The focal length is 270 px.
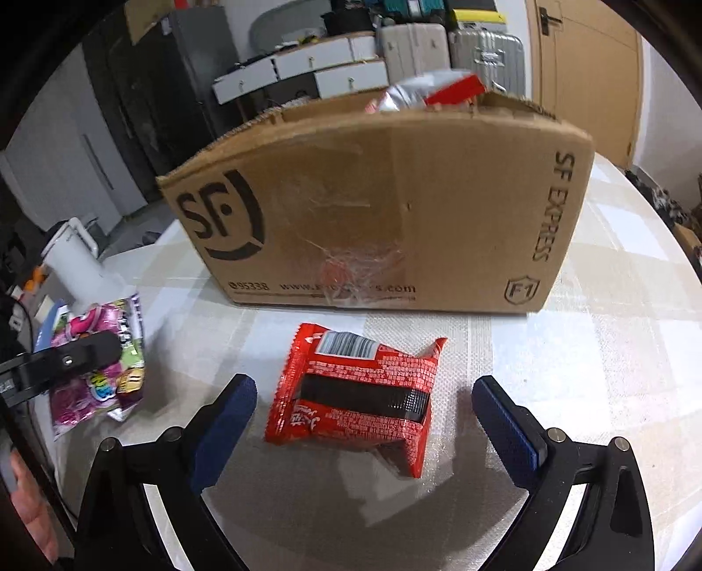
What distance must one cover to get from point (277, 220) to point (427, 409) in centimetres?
10.6

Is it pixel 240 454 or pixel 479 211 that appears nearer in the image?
pixel 479 211

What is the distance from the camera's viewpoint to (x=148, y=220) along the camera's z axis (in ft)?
6.044

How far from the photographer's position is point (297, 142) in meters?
0.080

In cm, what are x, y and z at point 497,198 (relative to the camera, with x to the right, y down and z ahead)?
(4.8, -3.8, 8.3)

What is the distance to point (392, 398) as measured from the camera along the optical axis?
0.359ft

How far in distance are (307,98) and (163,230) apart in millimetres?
1378

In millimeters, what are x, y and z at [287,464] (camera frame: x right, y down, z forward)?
(-36, 76, 108)

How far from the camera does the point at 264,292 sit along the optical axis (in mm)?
155

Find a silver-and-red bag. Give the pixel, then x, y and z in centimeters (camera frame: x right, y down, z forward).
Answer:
(421, 94), at (3.2, -11.2, 11.0)

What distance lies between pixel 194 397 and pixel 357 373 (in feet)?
0.348

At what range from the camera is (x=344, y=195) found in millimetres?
96

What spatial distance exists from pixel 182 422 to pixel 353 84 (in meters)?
1.508

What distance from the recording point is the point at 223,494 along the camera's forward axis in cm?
9.8

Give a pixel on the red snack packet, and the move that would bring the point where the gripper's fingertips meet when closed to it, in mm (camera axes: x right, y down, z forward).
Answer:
(355,391), offset (-4, 2, -14)

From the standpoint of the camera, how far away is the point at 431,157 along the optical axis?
7.7 cm

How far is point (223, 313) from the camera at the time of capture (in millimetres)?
175

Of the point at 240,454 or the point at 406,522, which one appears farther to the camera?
the point at 240,454

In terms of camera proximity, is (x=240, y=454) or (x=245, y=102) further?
(x=245, y=102)
